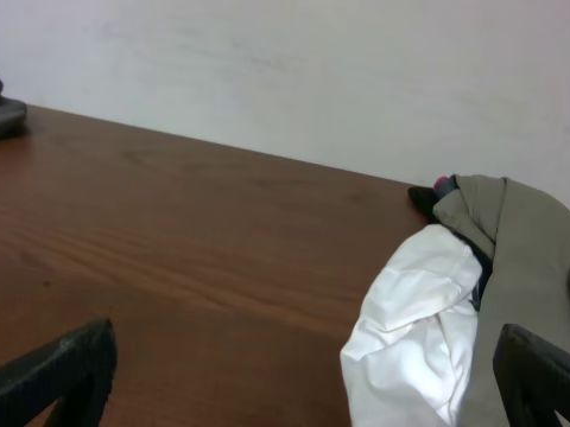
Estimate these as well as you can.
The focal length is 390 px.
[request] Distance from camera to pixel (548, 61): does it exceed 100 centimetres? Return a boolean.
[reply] false
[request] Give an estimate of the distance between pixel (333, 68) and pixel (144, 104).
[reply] 30.9 centimetres
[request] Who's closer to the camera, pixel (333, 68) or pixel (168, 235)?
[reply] pixel (168, 235)
